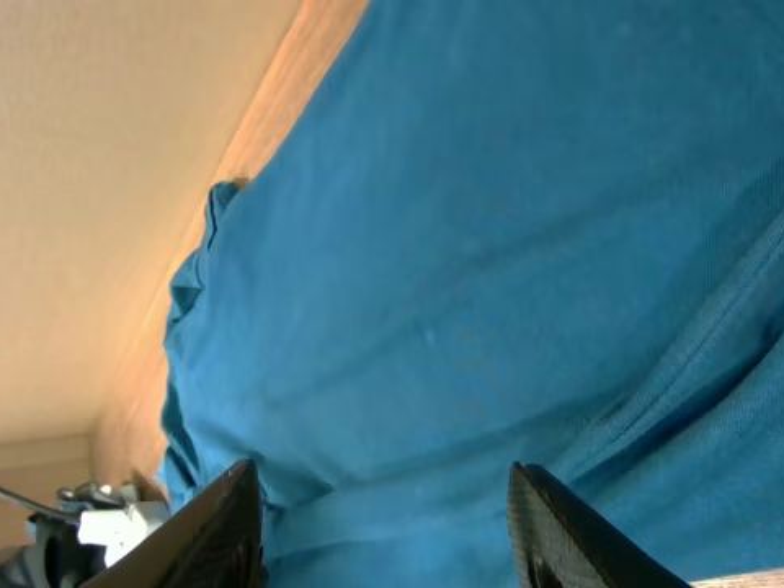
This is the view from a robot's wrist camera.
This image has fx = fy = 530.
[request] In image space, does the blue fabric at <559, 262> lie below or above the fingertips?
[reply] above
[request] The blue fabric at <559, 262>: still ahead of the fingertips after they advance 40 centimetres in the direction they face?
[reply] nope
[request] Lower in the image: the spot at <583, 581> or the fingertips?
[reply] the spot at <583, 581>
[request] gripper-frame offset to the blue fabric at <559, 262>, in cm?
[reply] right by 7.6 centimetres, then down by 2.0 centimetres, then forward by 16.4 centimetres
